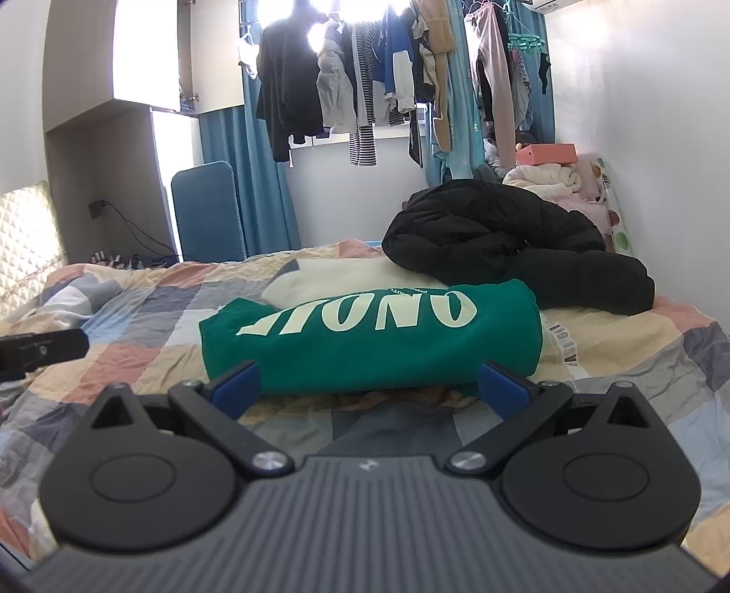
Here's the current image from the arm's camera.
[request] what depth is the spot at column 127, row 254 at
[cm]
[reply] 151
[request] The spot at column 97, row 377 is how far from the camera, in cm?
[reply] 52
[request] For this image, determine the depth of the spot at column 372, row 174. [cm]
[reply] 257
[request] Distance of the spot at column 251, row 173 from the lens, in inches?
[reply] 89
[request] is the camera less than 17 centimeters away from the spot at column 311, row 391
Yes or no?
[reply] No.
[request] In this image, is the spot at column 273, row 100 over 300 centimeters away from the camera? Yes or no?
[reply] No.
